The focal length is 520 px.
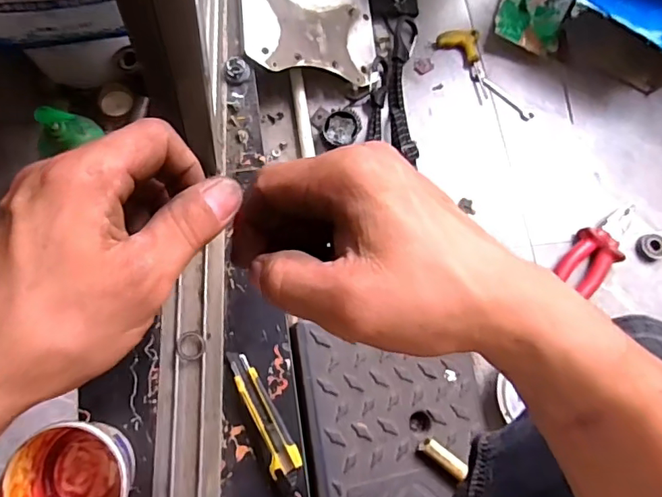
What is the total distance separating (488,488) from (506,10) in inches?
30.89

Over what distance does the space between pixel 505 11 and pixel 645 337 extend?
69.3 centimetres

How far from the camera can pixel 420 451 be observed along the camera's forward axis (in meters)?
0.690

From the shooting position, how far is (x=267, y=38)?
74.4cm

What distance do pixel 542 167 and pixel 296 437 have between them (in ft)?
1.861

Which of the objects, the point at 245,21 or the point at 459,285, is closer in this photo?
the point at 459,285

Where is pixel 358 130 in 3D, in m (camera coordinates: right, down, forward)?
(0.039, -0.181, 0.796)

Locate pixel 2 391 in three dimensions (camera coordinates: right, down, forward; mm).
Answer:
(-115, 50, 168)

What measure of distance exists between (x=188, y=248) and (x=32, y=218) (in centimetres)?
6.2

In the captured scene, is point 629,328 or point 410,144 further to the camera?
point 410,144

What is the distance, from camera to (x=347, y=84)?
834 millimetres

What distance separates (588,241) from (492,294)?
0.677 meters

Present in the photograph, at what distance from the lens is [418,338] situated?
213mm

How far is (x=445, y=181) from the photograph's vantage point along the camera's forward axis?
0.833 meters

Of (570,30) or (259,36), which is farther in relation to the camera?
(570,30)

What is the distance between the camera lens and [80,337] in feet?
0.590

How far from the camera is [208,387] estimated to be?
0.618 meters

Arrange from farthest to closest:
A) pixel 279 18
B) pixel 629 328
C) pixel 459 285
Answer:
1. pixel 279 18
2. pixel 629 328
3. pixel 459 285

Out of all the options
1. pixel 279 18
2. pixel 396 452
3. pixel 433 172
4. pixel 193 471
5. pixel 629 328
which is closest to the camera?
pixel 629 328

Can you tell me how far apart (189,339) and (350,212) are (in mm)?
460

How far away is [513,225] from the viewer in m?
0.834

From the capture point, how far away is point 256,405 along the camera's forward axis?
2.026ft

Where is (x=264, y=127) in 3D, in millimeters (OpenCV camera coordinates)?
(-107, -191, 799)
